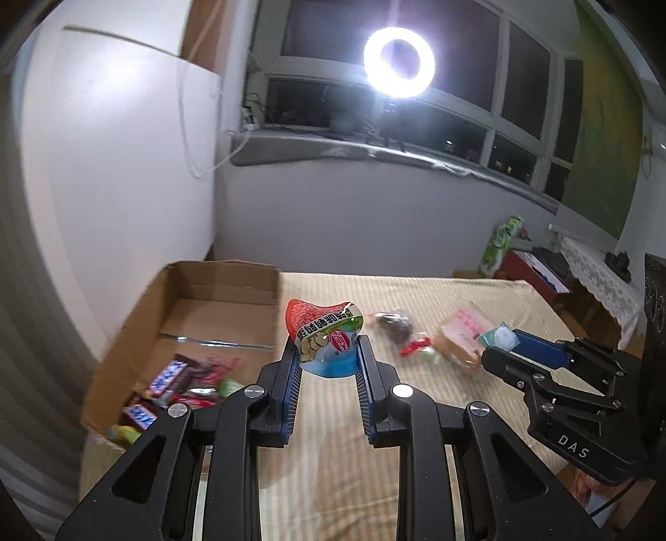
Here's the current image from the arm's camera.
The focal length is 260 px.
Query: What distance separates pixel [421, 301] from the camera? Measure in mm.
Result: The camera is 403 millimeters from pixel [421, 301].
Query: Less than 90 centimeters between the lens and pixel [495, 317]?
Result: Yes.
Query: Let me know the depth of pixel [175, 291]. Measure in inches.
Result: I'd say 12.4 inches.
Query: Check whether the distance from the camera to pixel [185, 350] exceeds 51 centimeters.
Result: No.
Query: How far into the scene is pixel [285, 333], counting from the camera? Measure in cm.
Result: Estimated at 30.9 centimeters.
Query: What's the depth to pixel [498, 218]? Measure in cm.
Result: I'd estimate 89.1 centimeters.
